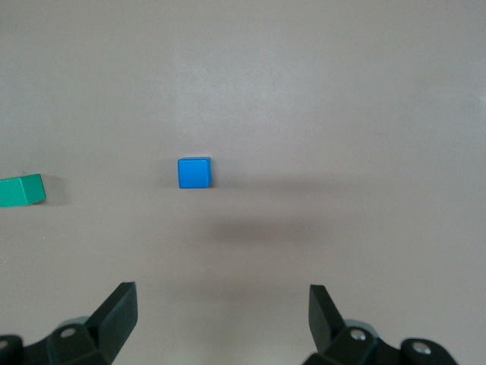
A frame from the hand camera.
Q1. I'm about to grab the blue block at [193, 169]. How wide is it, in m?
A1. about 0.054 m

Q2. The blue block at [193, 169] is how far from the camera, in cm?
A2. about 49.5 cm

